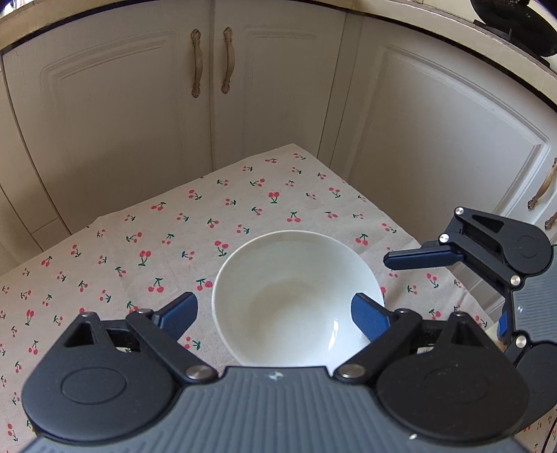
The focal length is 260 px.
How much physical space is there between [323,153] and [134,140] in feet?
1.94

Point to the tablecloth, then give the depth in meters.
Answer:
[208, 223], 0.254 meters

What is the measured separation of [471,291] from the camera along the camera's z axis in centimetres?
55.0

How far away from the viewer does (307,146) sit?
777 millimetres

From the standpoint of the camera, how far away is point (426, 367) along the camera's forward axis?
0.06 meters

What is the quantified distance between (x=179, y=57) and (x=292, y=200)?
0.35 m

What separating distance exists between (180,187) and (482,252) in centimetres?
29.6

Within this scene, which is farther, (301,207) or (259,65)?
(259,65)

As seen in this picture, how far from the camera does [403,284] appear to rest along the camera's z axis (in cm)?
22.3

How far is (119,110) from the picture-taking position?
0.36m

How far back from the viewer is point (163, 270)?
0.21 meters

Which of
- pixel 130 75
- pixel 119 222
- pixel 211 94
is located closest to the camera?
pixel 119 222

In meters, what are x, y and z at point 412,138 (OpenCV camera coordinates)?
(0.337, -0.237, 0.547)

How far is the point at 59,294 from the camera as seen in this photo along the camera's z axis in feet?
0.59

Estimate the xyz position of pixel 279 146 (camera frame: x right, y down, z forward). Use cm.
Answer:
(0.9, -24.3, 69.7)

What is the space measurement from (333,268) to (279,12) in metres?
0.53

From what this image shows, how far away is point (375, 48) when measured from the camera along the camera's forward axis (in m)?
0.49

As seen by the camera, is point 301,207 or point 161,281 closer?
point 161,281

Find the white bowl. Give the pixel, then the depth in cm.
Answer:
(334,329), 16.5 cm
